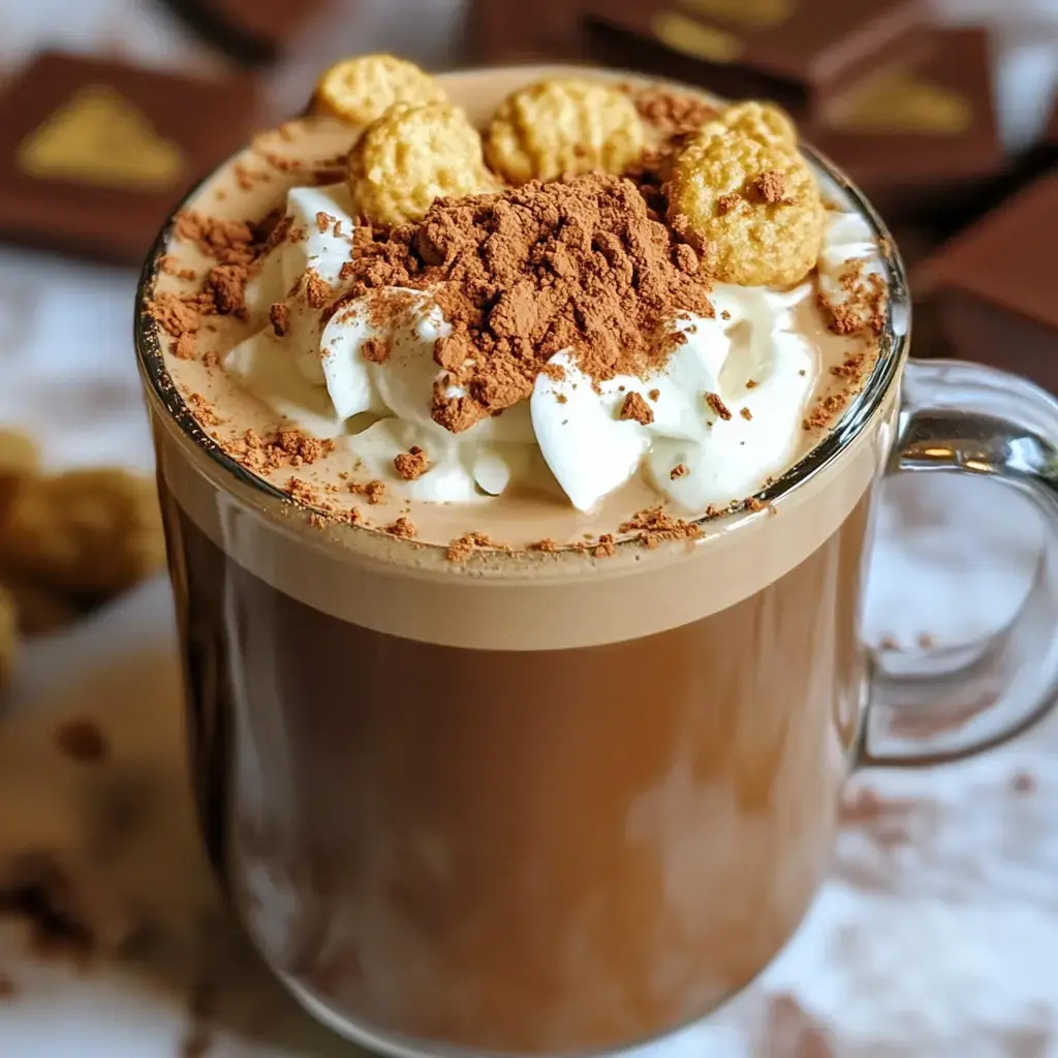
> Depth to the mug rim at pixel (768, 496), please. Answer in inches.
9.1 inches.
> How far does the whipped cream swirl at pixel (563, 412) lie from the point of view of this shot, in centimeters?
23.0 centimeters.
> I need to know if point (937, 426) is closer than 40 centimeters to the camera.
Yes.
